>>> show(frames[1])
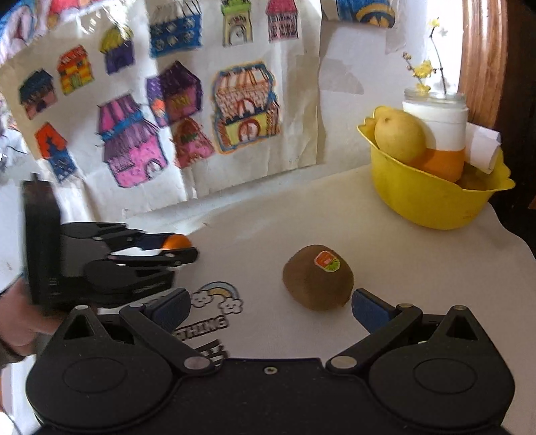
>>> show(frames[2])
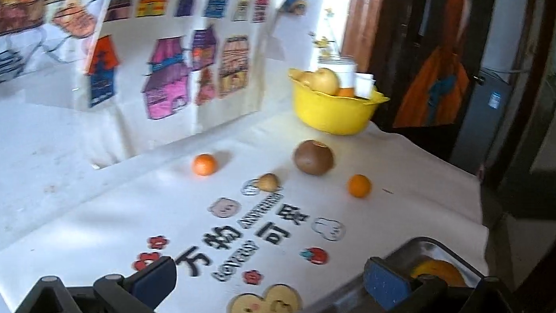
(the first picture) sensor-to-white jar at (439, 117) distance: 19.7 cm
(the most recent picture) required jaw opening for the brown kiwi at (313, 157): 6.7 cm
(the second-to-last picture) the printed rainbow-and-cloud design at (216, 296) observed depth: 24.7 cm
